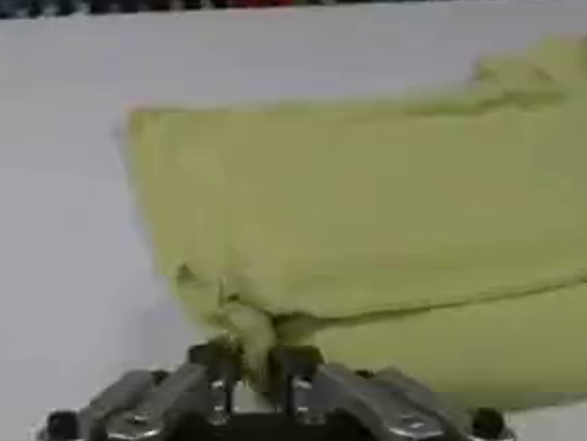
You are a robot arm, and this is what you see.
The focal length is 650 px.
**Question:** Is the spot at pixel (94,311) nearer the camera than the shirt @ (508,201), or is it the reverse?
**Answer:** The spot at pixel (94,311).

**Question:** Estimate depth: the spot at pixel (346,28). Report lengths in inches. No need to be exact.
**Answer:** 26 in.

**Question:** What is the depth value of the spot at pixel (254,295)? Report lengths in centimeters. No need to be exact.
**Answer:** 29 cm.

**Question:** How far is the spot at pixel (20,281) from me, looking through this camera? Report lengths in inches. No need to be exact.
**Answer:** 12 in.

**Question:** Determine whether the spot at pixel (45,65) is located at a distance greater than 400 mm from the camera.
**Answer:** Yes.

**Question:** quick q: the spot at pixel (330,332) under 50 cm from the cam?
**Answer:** Yes.

